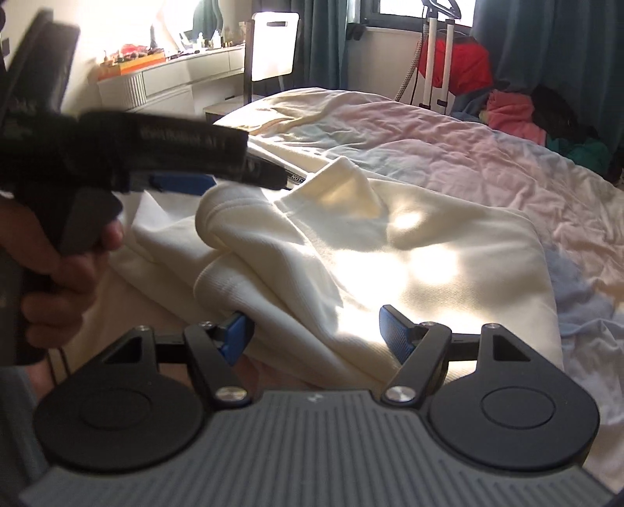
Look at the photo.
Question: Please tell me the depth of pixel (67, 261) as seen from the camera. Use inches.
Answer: ~4.5 in

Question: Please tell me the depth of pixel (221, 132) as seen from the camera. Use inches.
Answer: ~4.7 in

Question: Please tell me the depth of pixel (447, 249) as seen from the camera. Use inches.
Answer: ~9.7 in

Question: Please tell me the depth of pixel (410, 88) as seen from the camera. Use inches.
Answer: ~47.3 in

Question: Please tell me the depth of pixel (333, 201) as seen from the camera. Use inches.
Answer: ~11.7 in

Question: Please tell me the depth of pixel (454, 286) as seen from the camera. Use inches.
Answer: ~8.1 in

